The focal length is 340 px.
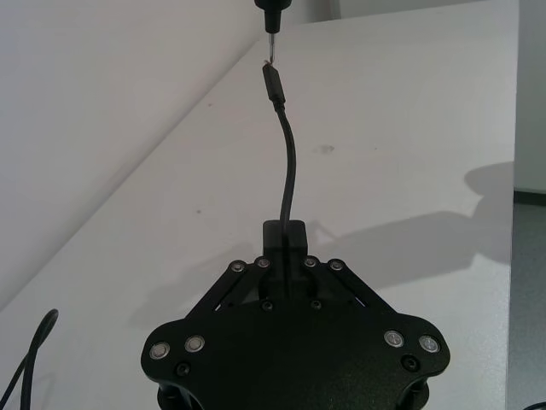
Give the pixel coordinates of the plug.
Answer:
(271, 84)

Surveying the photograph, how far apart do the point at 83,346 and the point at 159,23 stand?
1.783 feet

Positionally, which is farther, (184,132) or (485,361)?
(184,132)

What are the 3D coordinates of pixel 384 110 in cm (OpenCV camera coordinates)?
(16.8, -14.4, 50.2)

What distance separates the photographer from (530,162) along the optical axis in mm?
1142

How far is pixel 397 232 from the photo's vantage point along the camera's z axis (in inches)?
13.56

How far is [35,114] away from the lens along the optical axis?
0.44 m

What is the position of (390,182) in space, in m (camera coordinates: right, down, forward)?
(0.140, -0.028, 0.396)

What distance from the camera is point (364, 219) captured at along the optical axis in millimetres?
368

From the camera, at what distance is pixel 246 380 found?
3.94 inches

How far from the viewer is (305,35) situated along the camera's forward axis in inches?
31.70

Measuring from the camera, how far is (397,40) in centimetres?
65.7

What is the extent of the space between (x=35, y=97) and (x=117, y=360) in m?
0.35

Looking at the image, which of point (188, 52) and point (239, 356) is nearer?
point (239, 356)

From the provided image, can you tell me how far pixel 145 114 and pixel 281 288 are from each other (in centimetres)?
55.8

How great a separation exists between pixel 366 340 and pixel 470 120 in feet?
1.42

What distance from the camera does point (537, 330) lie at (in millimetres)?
956

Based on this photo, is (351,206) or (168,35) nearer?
(351,206)
